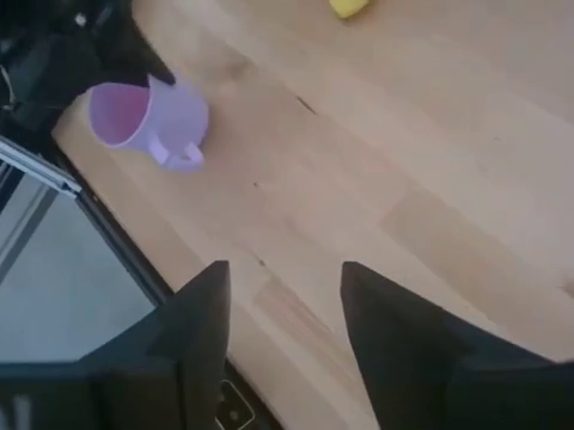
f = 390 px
### Distance of the surface at (420, 99) relative to the surface at (413, 174)?
65 millimetres

### camera-to-surface at (171, 43) minus camera-to-surface at (272, 90)?
59 millimetres

### I'd like the distance from the camera to the surface at (108, 106).
359 millimetres

### Is the separation between the surface at (413, 174) and the camera under 500 millimetres? Yes or no?
yes

### Is it more than 800 millimetres from the camera to the surface at (420, 99)? Yes or no?
no

### How far into the scene is the surface at (372, 379), counting from the camera?
87 millimetres

### Quick check: how far is the surface at (272, 90) from the surface at (270, 335)?
240 millimetres

